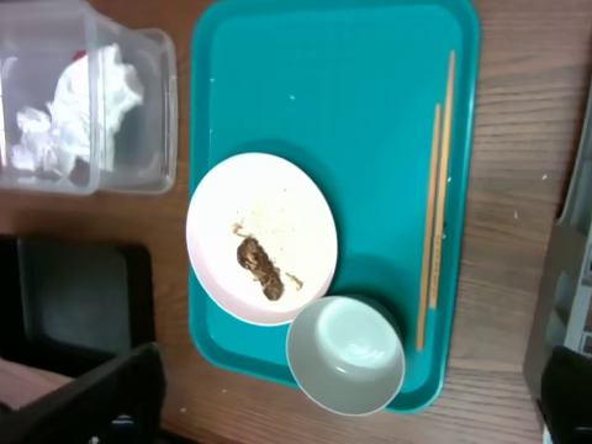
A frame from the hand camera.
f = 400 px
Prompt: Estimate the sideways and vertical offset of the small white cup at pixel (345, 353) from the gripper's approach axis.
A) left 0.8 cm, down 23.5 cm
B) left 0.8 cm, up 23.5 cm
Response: A

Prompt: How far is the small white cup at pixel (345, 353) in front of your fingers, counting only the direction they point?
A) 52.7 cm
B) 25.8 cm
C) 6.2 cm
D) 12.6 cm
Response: B

